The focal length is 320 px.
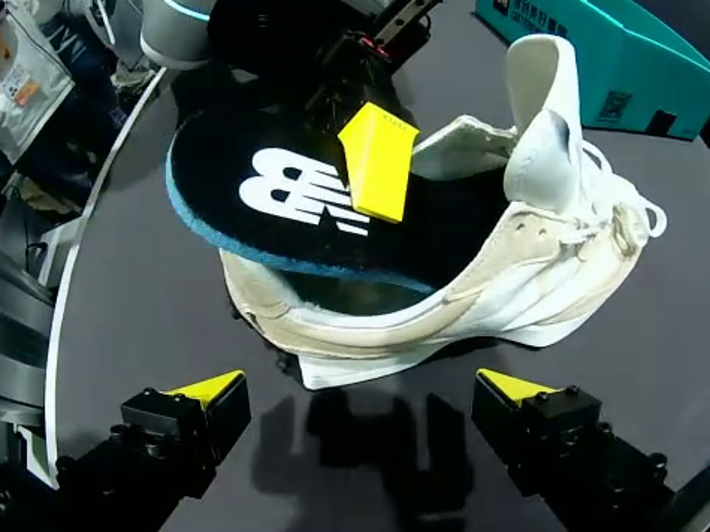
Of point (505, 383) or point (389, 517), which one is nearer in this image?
point (505, 383)

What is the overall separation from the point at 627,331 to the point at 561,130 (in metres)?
0.198

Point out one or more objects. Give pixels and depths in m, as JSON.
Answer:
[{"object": "insole", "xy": [295, 211], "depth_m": 0.091}, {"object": "shoe", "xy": [534, 265], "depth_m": 0.115}]

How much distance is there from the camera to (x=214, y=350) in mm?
210

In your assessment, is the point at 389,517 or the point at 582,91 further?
the point at 582,91

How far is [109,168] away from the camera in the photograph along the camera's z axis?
0.344m

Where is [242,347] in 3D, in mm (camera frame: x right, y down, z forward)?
(-79, 57, 209)

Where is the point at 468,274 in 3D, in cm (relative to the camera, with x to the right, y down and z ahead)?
(4.2, 0.3, 11.2)

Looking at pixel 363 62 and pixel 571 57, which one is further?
pixel 363 62

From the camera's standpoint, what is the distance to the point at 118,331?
0.226 metres

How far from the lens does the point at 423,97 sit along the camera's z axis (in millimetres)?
306

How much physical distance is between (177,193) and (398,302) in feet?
0.337

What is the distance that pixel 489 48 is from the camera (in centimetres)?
35.6

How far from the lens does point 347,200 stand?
0.105m

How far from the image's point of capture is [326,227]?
0.096 m

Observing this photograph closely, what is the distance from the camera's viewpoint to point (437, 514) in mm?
145

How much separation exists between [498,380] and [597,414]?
0.042 m

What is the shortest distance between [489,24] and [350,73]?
1.590 feet
